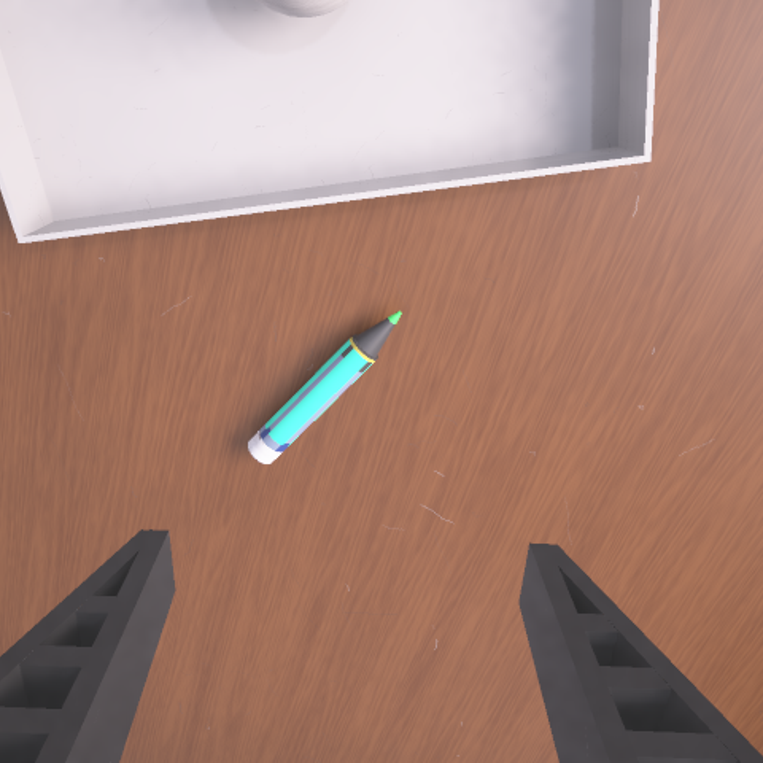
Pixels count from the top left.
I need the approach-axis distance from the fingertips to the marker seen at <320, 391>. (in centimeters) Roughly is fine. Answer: 19 cm
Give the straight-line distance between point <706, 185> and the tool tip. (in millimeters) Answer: 259 mm
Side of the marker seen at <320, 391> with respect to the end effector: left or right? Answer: left
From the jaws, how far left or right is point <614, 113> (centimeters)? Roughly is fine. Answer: right: 10 cm
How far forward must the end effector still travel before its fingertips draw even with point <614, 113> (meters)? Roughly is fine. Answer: 0.21 m
